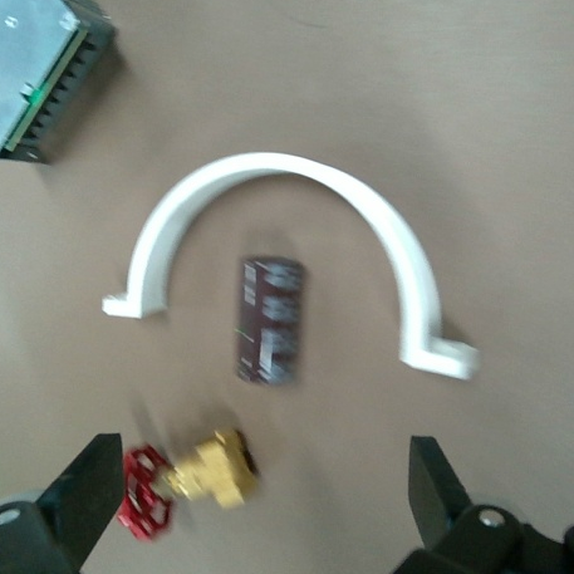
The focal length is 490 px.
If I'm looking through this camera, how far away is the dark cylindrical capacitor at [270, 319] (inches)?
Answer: That's 9.4 inches.
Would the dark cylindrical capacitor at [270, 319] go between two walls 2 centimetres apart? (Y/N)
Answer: N.
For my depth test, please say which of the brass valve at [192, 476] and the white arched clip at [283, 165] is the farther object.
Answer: the brass valve
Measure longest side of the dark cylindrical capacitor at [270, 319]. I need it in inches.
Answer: 2.5 inches end to end.
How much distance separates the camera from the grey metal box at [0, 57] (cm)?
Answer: It's roughly 26.7 centimetres from the lens.
